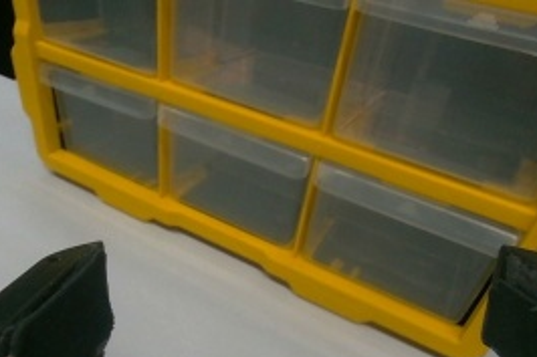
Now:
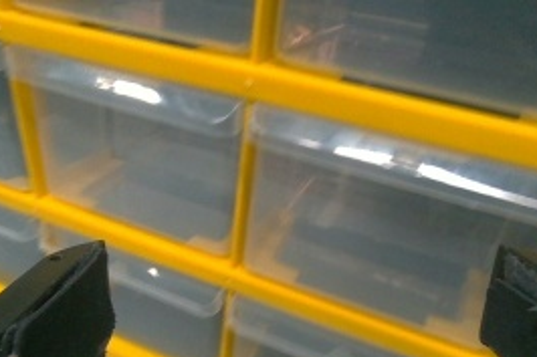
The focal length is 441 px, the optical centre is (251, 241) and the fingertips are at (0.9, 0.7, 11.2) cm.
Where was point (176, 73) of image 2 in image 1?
out of view
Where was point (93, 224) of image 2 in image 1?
[206, 102]
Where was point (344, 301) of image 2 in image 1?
[416, 162]
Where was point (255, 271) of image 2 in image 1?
[342, 138]
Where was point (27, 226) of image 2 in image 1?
[147, 107]
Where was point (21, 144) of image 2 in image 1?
[156, 32]
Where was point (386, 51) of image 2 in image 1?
out of view
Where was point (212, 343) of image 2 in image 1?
[294, 214]
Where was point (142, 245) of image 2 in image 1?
[246, 118]
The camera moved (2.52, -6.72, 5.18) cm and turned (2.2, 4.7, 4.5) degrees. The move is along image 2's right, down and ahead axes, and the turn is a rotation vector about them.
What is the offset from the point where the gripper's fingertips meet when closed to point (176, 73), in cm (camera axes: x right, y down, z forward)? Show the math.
Match in image 1: out of view, so can't triangulate
Depth by eye: about 16.9 cm
Right of the camera = (x - centre x) * depth / focal length = (176 - 251) * 16.9 / 441 = -2.9 cm
Down from the camera = (y - centre y) * depth / focal length = (73 - 241) * 16.9 / 441 = -6.4 cm
From the fingertips = (right, down, depth) - fingertips = (-2.9, -6.4, 16.9) - (0.9, 0.7, 11.2) = (-3.8, -7.1, 5.7) cm
Would closing now pinch that exact spot? no
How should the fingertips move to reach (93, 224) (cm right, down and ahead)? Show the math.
Match in image 1: (206, 102)
Lens distortion: small
With the camera's turn undone = (206, 102) rotated by (-2.2, -4.7, -4.5) degrees = (160, 124)
Disparity in y = 124 - 224 = -100 px
Pixels from centre = 124 - 241 = -117 px
Depth = (focal length * move down - pixels from centre * move ahead) / disparity = (441 * (-6.72) - (-117) * 5.18) / (-100) = (-2963.52 - (-606.06)) / (-100) = -2357.46 / (-100) = 23.6 cm
Right of the camera = (x - centre x) * depth / focal length = (93 - 251) * 23.6 / 441 = -8.5 cm
Down from the camera = (y - centre y) * depth / focal length = (224 - 241) * 23.6 / 441 = -0.9 cm
From the fingertips = (right, down, depth) - fingertips = (-8.5, -0.9, 23.6) - (0.9, 0.7, 11.2) = (-9.4, -1.6, 12.4) cm
Would closing now pinch that exact spot? no
